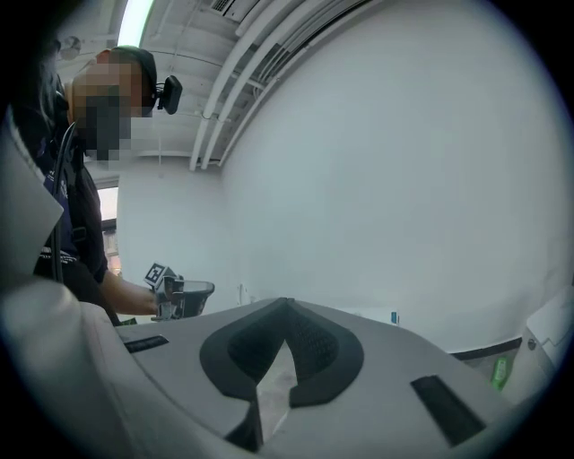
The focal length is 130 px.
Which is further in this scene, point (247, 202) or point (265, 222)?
point (247, 202)

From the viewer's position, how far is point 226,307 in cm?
172.3

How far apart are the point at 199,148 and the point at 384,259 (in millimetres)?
2340

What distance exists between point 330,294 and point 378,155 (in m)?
1.01

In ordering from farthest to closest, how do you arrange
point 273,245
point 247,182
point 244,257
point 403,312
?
point 244,257 → point 247,182 → point 273,245 → point 403,312

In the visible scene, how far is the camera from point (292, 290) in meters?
1.24

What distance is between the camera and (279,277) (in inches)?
53.41

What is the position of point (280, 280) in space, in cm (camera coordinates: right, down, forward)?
(-7.8, 53.5, 134.8)

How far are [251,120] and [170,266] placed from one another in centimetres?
218.1

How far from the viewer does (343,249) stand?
880 millimetres

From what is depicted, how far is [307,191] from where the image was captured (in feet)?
3.39

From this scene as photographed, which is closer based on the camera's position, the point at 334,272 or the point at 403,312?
the point at 403,312

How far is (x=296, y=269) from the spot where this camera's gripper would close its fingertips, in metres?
1.13

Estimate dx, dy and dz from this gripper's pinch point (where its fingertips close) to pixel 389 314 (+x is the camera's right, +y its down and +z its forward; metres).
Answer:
(0.469, 0.336, 0.359)

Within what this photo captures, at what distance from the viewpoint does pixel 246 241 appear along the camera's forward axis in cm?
174.7

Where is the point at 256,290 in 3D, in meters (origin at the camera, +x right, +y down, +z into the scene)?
(-0.414, 0.839, 1.698)

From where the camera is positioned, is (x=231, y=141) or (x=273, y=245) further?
(x=231, y=141)

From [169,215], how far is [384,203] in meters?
2.38

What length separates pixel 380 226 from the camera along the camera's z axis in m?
0.70

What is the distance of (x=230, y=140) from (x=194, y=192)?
38.27 inches

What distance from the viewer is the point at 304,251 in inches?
43.75

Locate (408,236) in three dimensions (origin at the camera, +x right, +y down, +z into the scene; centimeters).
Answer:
(66.0, 4.2, 59.4)

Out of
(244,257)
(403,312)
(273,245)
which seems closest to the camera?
(403,312)

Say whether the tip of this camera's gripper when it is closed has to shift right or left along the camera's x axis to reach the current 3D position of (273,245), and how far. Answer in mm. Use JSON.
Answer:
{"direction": "left", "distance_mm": 143}

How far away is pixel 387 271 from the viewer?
2.222ft

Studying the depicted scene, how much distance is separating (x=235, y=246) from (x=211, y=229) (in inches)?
17.79

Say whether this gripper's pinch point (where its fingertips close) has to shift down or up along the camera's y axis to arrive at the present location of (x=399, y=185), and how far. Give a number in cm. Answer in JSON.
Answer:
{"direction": "up", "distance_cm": 29.2}
